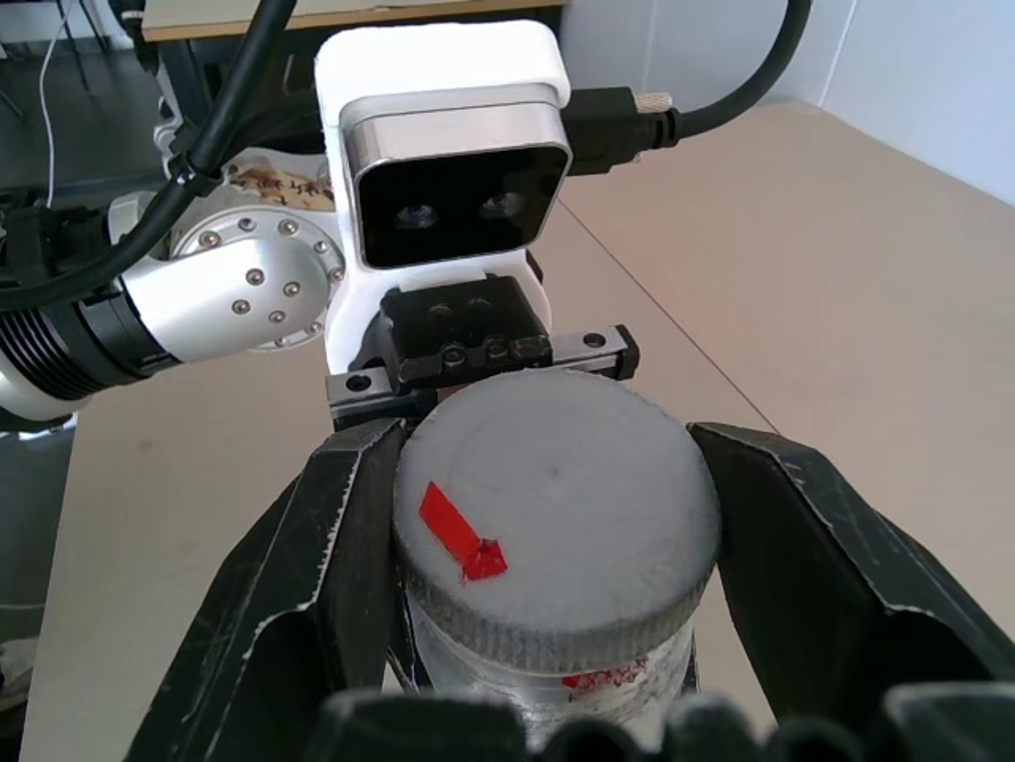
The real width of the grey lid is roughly 5 centimeters.
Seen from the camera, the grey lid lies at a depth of 9 centimeters.
